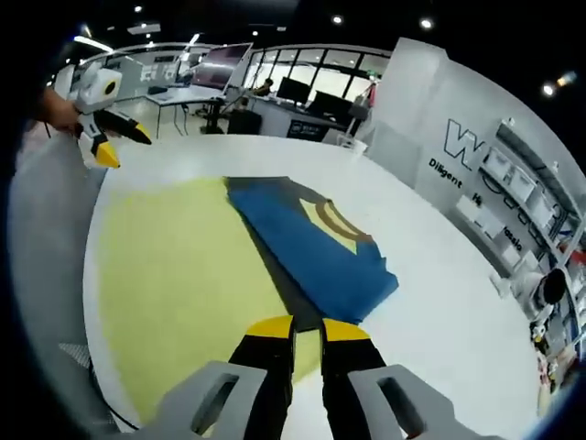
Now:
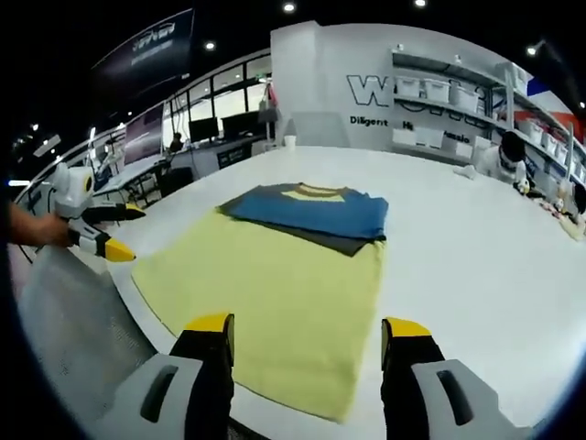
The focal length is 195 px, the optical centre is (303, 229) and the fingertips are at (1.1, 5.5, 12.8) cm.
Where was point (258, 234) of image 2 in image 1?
[235, 236]
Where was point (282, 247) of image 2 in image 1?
[242, 269]
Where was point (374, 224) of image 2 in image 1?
[357, 308]
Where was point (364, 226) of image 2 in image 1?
[343, 306]
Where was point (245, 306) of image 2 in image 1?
[167, 302]
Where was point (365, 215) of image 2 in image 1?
[356, 293]
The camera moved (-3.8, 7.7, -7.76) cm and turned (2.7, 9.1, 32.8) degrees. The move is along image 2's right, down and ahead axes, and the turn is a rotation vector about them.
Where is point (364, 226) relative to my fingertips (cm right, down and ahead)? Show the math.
In image 1: (343, 306)
Lens distortion: small
Corrected for the turn = (343, 306) rotated by (-2.7, -9.1, -32.8) degrees = (350, 288)
Parallax in y = 288 − 226 = 62 px
Pixels from centre = 288 − 229 = 59 px
Depth = (focal length × move down − pixels from centre × move ahead) / parallax = (195 × 7.7 − 59 × (-7.76)) / 62 = (1501.5 − (-457.84)) / 62 = 1959.34 / 62 = 31.6 cm
Right of the camera ≈ 10.3 cm
Down from the camera ≈ -0.4 cm
Offset = (right, down, depth) − fingertips = (10.3, -0.4, 31.6) − (1.1, 5.5, 12.8) = (9.2, -5.9, 18.8) cm
Would closing now pinch that exact spot? no
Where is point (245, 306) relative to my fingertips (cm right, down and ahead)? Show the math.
In image 1: (167, 302)
Lens distortion: too large to triangulate
Depth ≈ 20.0 cm
Right of the camera ≈ -6.5 cm
Down from the camera ≈ 8.7 cm
Offset = (right, down, depth) − fingertips = (-6.5, 8.7, 20.0) − (1.1, 5.5, 12.8) = (-7.6, 3.2, 7.2) cm
Would closing now pinch that exact spot? no
